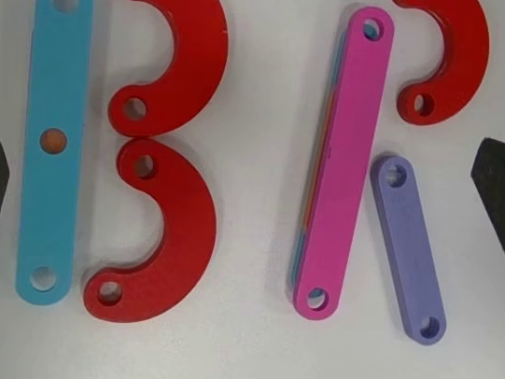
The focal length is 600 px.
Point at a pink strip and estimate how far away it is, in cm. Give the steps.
Pixel: (368, 51)
Edge pixels: (321, 158), (368, 168)
Span in pixels = √((368 - 321)² + (168 - 158)²) = 48 px
Physical span ≈ 2.1 cm
Distance from the camera = focal length × physical span / span in pixels = 600 × 2.1 / 48 = 26.2 cm
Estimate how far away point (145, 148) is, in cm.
22.9
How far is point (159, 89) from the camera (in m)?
0.229
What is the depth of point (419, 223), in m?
0.263
